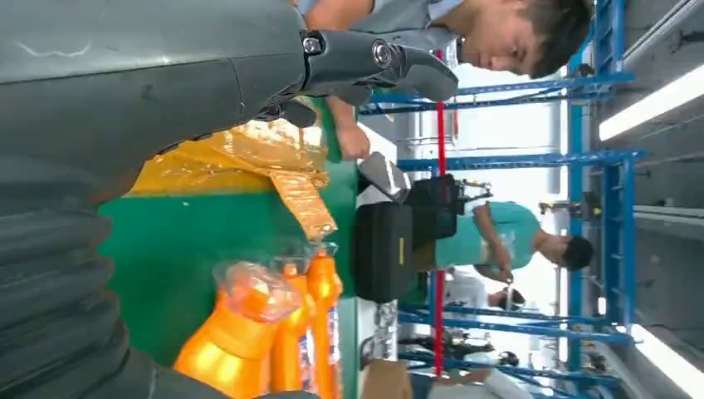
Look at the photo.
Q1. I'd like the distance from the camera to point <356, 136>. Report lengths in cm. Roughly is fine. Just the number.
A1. 66

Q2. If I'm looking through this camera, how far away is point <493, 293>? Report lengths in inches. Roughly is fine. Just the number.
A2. 66

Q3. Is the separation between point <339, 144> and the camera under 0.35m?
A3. No

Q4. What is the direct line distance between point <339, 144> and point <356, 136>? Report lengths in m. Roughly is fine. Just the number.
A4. 0.03

